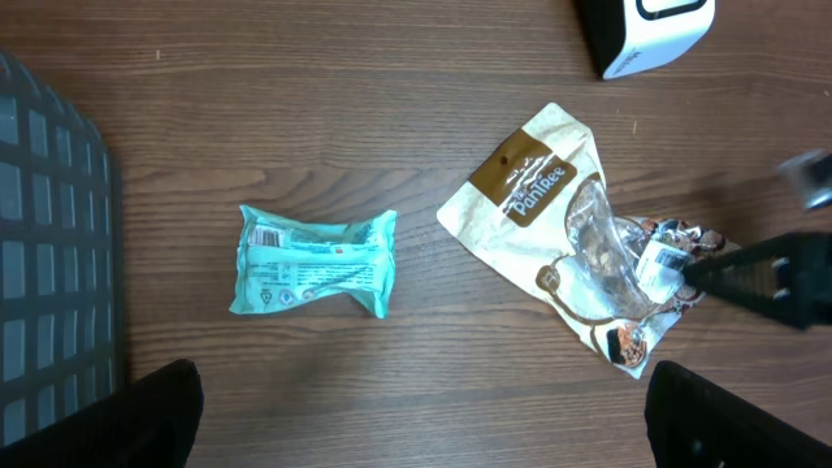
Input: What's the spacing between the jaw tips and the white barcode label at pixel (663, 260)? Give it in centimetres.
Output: From the fingertips, the distance to the white barcode label at pixel (663, 260) comes to 38.6 centimetres.
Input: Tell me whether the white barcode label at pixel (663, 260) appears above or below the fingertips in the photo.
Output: The white barcode label at pixel (663, 260) appears above the fingertips in the photo.
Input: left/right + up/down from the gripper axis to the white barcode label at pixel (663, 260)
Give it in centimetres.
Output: To center the white barcode label at pixel (663, 260) on the tool axis, the gripper moves 23.5 centimetres right and 12.6 centimetres down.
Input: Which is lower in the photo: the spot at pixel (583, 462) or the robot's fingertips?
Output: In the photo, the spot at pixel (583, 462) appears lower than the robot's fingertips.
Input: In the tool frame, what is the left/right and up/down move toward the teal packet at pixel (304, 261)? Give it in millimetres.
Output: To center the teal packet at pixel (304, 261) on the tool axis, the gripper moves 86 millimetres left and 86 millimetres down.
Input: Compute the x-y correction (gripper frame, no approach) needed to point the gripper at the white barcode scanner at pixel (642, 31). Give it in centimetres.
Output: The sideways and vertical offset from the gripper's axis to the white barcode scanner at pixel (642, 31) is 18.6 centimetres right and 7.1 centimetres up.
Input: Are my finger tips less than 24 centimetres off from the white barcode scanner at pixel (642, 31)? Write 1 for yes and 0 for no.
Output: 0
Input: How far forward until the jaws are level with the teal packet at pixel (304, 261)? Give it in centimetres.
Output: The remaining forward travel before the fingers are even with the teal packet at pixel (304, 261) is 20.7 centimetres.
